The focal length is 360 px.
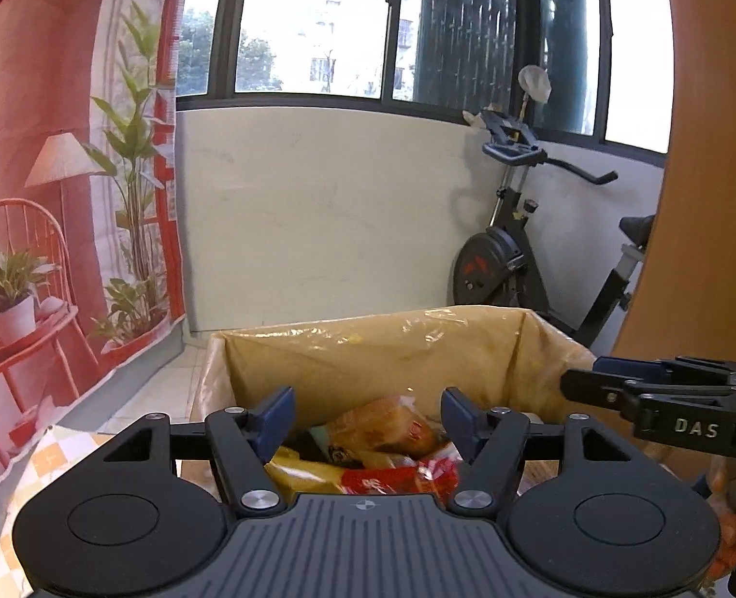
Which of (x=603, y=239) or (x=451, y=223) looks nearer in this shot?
(x=603, y=239)

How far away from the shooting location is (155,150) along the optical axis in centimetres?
98.9

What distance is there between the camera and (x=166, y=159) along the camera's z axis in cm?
105.6

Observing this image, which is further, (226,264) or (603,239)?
(226,264)

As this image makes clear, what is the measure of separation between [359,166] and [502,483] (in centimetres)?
156.7

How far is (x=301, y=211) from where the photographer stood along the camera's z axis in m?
1.520

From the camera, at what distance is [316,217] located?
1.549m

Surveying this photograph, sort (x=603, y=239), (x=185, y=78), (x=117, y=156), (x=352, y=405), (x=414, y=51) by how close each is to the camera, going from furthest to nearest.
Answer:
(x=414, y=51), (x=185, y=78), (x=603, y=239), (x=117, y=156), (x=352, y=405)

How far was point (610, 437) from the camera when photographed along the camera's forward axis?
0.246 feet

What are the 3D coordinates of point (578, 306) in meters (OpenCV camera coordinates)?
(0.834, 0.023, 1.271)

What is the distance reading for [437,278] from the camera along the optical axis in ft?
6.044

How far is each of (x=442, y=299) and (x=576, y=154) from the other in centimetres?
101.6

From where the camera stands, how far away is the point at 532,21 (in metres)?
1.412

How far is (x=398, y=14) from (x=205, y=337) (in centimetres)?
176.6

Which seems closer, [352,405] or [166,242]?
[352,405]

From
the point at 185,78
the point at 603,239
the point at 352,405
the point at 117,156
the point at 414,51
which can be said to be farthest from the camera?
the point at 414,51

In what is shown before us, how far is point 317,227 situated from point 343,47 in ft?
2.870

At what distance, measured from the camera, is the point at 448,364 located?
32.7cm

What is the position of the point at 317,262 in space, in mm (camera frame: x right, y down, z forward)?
(-230, -168, 1637)

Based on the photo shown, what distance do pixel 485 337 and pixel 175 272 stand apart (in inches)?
47.57

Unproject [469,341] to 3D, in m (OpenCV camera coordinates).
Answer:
(0.093, 0.038, 0.324)

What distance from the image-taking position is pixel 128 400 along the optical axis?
1.033 meters

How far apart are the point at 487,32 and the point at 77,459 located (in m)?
2.235
